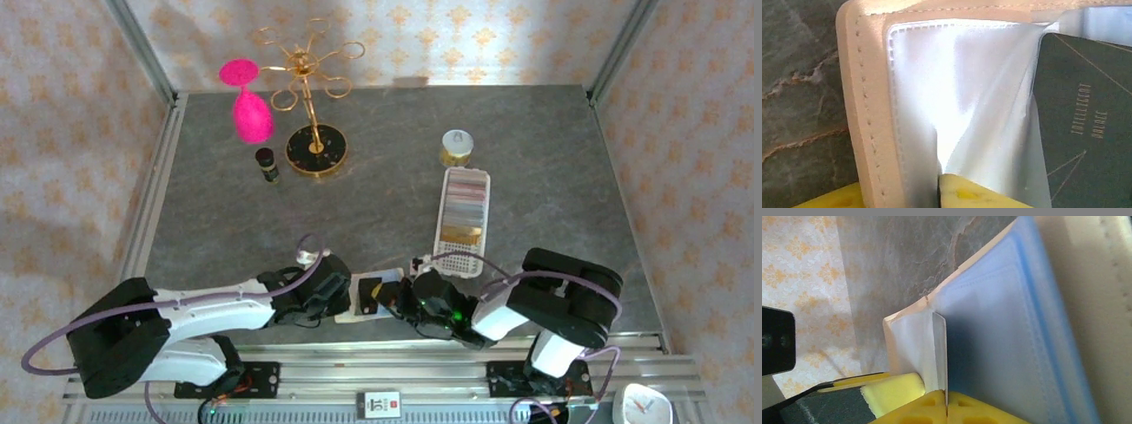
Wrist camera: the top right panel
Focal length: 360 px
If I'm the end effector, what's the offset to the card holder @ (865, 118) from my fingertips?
Travel 10 millimeters to the left, 28 millimeters up and 5 millimeters back.
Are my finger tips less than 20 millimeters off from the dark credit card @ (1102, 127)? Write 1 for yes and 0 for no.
0
